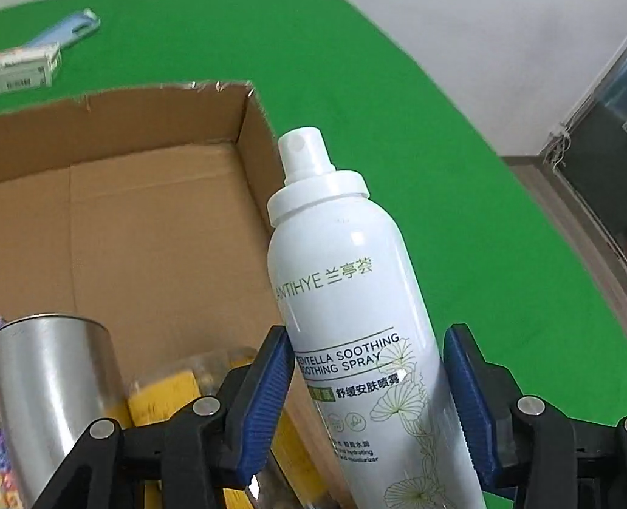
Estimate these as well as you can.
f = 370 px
Report the depth value at pixel 545,21. 999 mm or so.
Does pixel 129,367 appear closer to the camera than pixel 618,39 in this picture? yes
which is deeper pixel 447,404 or pixel 88,257 Pixel 88,257 sits farther back.
Who's farther from the camera here, pixel 150,38 or pixel 181,252? Pixel 150,38 is more distant.
How long would a straight line from pixel 129,367 to pixel 181,252 be? Just about 108 mm.
I'd like to know the distance between pixel 150,38 and pixel 618,39. About 2068 mm.
